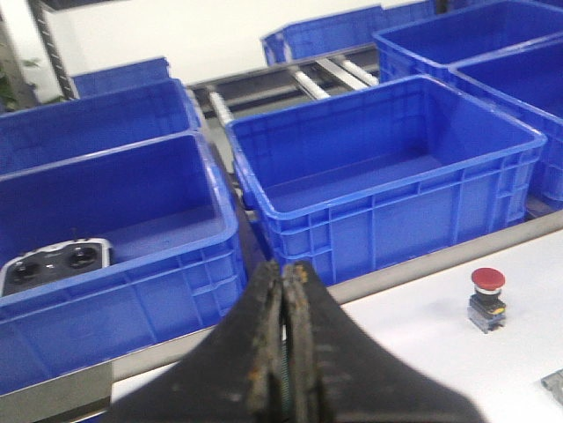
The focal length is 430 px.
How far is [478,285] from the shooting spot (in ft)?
1.79

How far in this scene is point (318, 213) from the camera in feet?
1.83

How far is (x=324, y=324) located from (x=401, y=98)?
0.84m

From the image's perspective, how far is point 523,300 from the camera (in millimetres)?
605

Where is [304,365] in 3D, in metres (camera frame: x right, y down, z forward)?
(0.004, 0.031, 0.078)

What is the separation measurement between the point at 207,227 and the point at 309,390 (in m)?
0.73

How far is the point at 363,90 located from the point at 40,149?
71.9 centimetres

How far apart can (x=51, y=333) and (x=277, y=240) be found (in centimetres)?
29.9

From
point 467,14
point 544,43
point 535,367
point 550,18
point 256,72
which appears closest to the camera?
point 535,367

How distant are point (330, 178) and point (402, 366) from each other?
0.80 meters

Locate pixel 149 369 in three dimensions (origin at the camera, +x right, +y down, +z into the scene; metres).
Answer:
(-0.180, 0.237, 0.590)

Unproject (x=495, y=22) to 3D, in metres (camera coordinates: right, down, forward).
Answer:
(0.560, -0.449, 1.148)

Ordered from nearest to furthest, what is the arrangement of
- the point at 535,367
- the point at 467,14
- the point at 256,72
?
the point at 535,367, the point at 467,14, the point at 256,72

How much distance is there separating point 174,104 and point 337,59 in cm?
63.8

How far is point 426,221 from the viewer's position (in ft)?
2.04

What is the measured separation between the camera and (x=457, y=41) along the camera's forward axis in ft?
3.75

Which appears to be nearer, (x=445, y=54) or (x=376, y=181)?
(x=376, y=181)

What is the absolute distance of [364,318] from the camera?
618 millimetres

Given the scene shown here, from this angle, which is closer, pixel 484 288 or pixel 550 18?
pixel 484 288

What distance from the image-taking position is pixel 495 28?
1.15 meters

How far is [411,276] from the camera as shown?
0.66 meters

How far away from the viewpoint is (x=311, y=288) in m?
0.10

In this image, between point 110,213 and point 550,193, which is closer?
point 550,193
